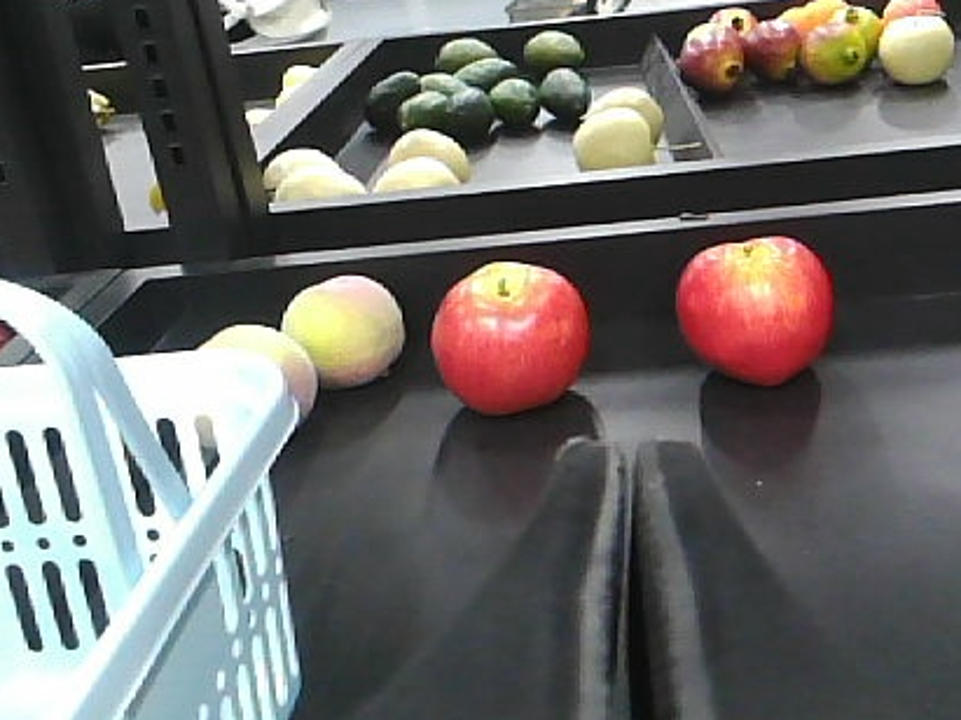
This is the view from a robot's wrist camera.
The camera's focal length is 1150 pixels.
Horizontally in the photo, is the path from the basket at (94, 660) to the dark apple to the right or to the left?
right

The gripper's maximum opening is 20 cm. Is the dark apple narrow enough to go between the fingers? Return a boolean.
True

Up or down in the image: which way must the dark apple move to reach the basket at (94, 660)?
down

If the basket at (94, 660) is the reference, is the dark apple farther from the camera or closer?
farther

